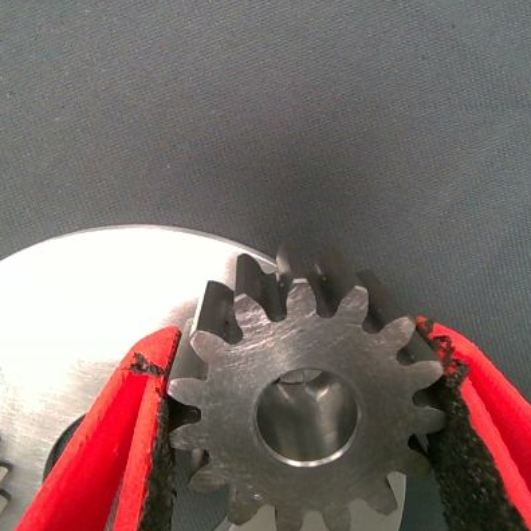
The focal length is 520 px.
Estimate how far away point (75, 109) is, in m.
0.121
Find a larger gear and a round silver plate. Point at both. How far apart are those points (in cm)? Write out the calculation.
Larger gear: at (317, 424), depth: about 8.0 cm
Round silver plate: at (22, 347), depth: about 12.1 cm
Offset across the image: about 6.5 cm
Depth offset = 12.1 - 8.0 = 4.1 cm
Straight-line distance = sqrt(offset across the image^2 + depth offset^2) = sqrt(6.5^2 + 4.1^2) = 7.7 cm
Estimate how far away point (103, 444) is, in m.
0.069
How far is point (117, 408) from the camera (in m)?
0.073
